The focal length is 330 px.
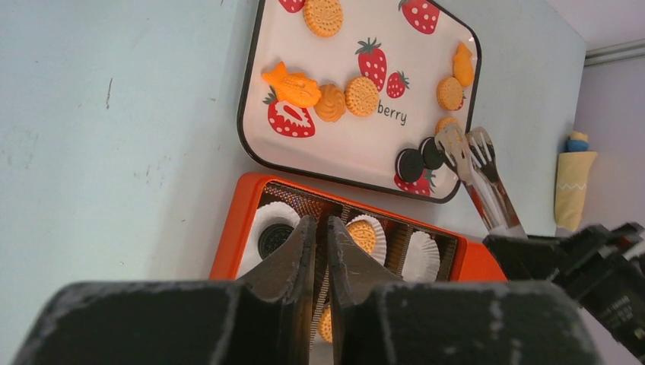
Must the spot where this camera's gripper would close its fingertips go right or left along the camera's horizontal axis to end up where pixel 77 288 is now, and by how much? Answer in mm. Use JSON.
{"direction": "left", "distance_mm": 24}

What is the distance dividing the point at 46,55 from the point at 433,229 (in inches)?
16.47

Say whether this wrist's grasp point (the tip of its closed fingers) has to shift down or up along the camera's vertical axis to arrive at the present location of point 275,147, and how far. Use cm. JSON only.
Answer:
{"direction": "up", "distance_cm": 5.7}

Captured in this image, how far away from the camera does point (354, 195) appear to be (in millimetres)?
409

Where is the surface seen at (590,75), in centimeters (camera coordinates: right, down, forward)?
(63.4, -25.8, 77.0)

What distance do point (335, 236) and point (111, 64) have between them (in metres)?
0.260

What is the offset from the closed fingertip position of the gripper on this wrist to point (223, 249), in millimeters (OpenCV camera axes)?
(-95, 44, 162)

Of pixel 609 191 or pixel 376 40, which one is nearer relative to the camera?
pixel 376 40

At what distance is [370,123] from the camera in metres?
0.411

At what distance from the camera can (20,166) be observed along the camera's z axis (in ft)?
0.789

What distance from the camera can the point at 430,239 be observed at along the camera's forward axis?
46.7cm

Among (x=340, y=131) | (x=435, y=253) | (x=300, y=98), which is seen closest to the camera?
(x=300, y=98)

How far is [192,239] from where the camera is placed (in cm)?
31.1

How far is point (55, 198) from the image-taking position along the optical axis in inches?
9.95

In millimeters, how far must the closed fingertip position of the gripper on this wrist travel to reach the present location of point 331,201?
196

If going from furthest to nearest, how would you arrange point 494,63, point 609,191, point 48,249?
point 609,191
point 494,63
point 48,249

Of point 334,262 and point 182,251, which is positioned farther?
point 182,251

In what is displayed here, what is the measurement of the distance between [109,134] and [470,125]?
1.554 ft

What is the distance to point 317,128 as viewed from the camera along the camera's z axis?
370mm

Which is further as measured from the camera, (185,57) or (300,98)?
(300,98)

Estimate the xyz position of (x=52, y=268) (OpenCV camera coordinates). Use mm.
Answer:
(-215, 66, 255)

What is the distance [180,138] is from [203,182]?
0.151 feet

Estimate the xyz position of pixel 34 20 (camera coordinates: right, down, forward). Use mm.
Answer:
(-212, -119, 238)

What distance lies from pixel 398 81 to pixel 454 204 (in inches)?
8.65

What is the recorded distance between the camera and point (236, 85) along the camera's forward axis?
1.050 feet

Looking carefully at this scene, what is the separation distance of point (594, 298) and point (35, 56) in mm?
491

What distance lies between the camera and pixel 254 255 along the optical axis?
0.335 m
